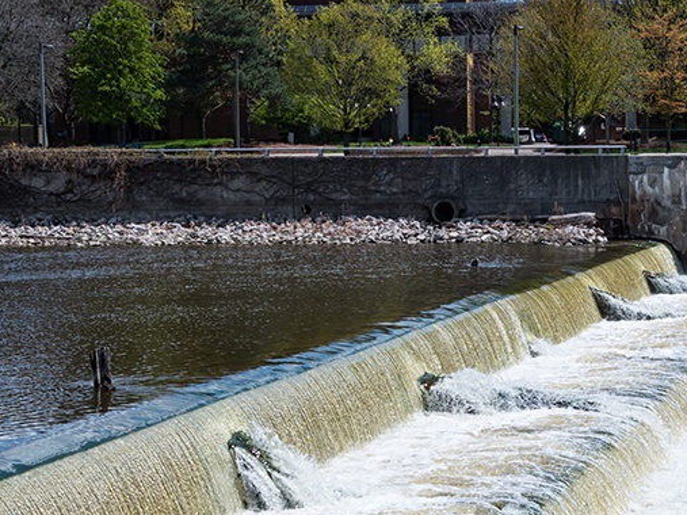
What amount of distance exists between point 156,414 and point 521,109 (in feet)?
147

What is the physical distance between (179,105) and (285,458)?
56.0 m

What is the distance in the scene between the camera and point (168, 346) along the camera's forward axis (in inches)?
903

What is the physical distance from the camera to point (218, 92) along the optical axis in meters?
68.9

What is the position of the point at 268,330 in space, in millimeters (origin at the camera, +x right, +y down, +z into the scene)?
(-1193, 1170, 24465)

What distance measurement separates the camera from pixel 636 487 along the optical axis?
17.3 metres

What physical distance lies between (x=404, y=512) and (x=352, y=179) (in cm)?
3399

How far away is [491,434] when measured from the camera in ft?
60.9

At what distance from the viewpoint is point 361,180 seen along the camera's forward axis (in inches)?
1901

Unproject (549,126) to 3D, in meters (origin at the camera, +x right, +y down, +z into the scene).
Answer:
(9.78, -6.21, 71.86)

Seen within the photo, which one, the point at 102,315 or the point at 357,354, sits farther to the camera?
the point at 102,315

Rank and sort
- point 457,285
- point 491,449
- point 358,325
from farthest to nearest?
point 457,285
point 358,325
point 491,449

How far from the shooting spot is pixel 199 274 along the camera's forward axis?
3558cm

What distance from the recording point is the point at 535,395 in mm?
20361

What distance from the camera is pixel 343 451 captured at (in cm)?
1778

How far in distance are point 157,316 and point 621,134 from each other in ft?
142

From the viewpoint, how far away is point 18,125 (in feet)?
254

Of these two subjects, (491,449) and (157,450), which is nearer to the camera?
(157,450)

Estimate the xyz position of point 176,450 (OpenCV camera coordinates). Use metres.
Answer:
(-1.62, 1.88, 14.79)

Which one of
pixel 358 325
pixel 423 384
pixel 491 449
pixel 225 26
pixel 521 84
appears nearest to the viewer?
pixel 491 449

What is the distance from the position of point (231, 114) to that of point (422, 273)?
4204 centimetres

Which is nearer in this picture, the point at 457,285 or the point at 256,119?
the point at 457,285

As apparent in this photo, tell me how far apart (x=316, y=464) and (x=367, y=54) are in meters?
48.7
